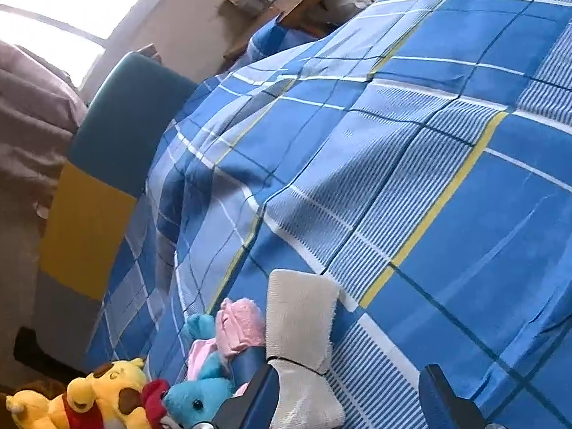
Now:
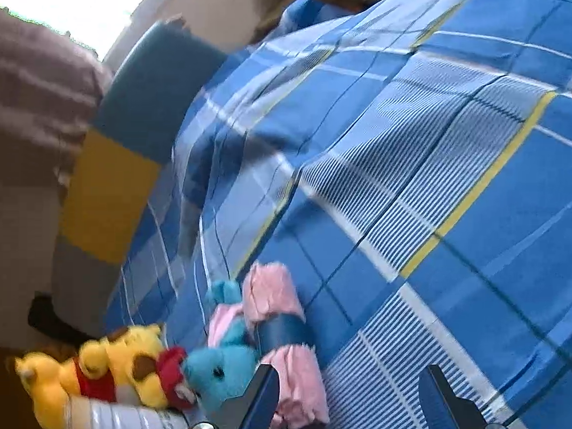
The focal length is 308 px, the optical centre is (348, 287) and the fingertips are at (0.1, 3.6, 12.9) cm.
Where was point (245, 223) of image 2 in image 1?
[216, 258]
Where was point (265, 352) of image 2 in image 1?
[239, 384]
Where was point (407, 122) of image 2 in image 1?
[363, 153]
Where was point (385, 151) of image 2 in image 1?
[343, 183]
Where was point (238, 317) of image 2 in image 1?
[213, 352]
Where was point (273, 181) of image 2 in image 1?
[241, 216]
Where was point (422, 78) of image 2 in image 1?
[378, 107]
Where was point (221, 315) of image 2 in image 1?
[198, 349]
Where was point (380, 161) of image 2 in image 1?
[338, 194]
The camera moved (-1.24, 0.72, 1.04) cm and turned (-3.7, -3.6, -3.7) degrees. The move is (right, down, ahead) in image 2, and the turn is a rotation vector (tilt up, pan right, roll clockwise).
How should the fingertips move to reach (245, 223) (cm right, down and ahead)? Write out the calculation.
In image 1: (216, 258)
Lens distortion: small
With the camera's turn undone = (216, 258) rotated by (3.7, 3.6, 3.7) degrees = (240, 231)
Parallax in y = 231 - 223 = 8 px, too small to triangulate
Estimated depth: about 33.8 cm
Right of the camera: about -12.0 cm
Down from the camera: about -7.4 cm
Offset = (right, down, depth) - fingertips = (-12.0, -7.4, 33.8) - (0.1, 3.6, 12.9) = (-12.1, -11.0, 20.9) cm
Between the fingers? no
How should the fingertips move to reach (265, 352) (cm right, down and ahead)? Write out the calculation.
In image 1: (239, 384)
Lens distortion: too large to triangulate
Estimated depth: about 19.8 cm
Right of the camera: about -5.5 cm
Down from the camera: about 4.4 cm
Offset = (right, down, depth) - fingertips = (-5.5, 4.4, 19.8) - (0.1, 3.6, 12.9) = (-5.6, 0.8, 6.9) cm
Between the fingers? no
